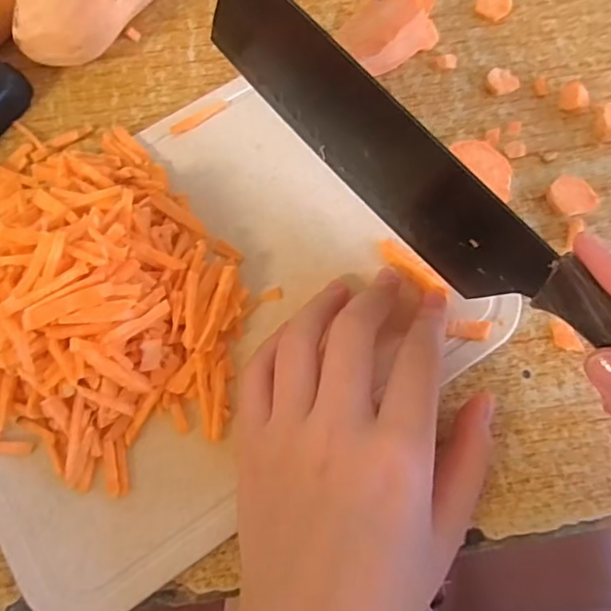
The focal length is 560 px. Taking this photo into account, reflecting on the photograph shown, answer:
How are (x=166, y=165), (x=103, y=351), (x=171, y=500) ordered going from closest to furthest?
1. (x=103, y=351)
2. (x=171, y=500)
3. (x=166, y=165)

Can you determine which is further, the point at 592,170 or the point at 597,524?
the point at 592,170

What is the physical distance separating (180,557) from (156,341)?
84mm

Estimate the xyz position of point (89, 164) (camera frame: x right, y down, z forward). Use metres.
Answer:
(-0.096, -0.062, 0.238)

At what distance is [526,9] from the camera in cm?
29.3

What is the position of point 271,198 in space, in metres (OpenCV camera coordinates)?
(-0.016, -0.051, 0.260)

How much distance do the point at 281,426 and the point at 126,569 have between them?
8.3cm

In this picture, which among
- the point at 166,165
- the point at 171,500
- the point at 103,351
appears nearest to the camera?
the point at 103,351

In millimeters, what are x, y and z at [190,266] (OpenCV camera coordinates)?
(-49, -17, 231)

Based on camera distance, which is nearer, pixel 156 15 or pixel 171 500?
pixel 171 500

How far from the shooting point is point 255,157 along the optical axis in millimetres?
264

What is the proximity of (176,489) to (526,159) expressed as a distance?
0.725 feet

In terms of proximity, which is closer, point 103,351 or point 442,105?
point 103,351

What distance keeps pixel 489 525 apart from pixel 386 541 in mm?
65

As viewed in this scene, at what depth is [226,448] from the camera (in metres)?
0.230

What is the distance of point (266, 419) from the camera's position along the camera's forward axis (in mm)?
213

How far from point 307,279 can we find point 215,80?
114 mm

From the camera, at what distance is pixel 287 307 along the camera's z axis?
0.249 meters

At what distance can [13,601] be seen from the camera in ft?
0.694

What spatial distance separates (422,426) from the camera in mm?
201

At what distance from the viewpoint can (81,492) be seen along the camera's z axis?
0.221 m

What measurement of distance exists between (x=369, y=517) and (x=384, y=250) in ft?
0.385

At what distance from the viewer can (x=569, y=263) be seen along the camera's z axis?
0.180 m
